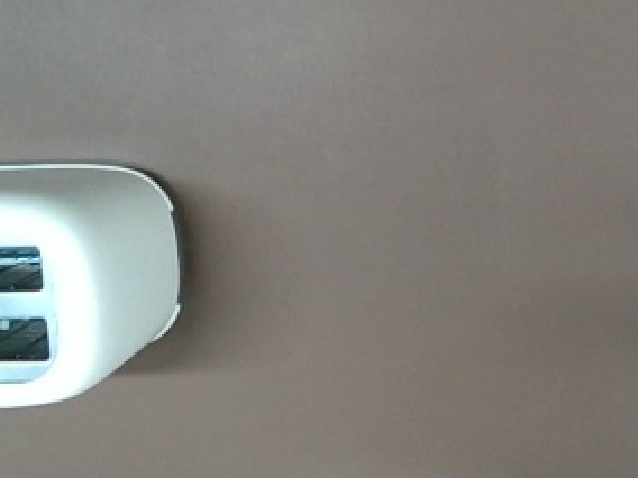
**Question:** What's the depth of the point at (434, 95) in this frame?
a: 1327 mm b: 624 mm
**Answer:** b

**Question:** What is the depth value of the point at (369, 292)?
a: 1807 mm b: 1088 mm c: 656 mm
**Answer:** c

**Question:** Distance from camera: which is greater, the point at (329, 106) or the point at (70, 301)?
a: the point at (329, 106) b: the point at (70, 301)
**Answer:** a

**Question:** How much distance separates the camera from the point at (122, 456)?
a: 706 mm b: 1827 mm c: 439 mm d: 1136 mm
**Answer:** a

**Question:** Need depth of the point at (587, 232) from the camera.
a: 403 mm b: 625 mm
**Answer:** b

